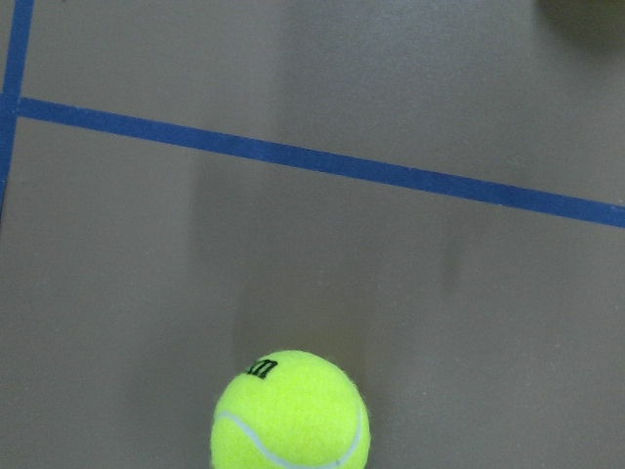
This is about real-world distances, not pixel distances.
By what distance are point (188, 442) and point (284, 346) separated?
7.3 centimetres

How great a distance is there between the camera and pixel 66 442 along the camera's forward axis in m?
0.243

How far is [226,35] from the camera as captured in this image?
0.223 metres

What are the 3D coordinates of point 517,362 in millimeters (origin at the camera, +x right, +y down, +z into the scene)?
(103, 65, 226)

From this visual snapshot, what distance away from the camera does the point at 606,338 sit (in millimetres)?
223

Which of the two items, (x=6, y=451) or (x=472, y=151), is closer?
(x=472, y=151)

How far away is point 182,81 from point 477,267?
17.4cm

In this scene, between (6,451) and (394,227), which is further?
(6,451)

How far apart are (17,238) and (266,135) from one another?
14.3cm

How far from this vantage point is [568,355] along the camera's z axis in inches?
8.84

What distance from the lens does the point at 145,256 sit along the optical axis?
0.765 feet

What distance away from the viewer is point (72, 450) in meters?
0.243

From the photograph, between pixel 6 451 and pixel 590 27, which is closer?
pixel 590 27

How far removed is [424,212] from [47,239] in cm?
19.5

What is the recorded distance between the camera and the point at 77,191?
0.764 ft

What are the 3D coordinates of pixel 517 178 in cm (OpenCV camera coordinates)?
(10.0, -2.7, 22.0)

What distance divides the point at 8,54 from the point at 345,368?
23.7 cm

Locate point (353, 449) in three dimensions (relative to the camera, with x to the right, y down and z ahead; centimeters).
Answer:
(1.6, 8.5, 17.7)

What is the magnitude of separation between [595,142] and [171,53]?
21.2 cm

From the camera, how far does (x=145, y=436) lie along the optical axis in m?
0.240

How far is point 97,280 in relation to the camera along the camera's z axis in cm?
23.6
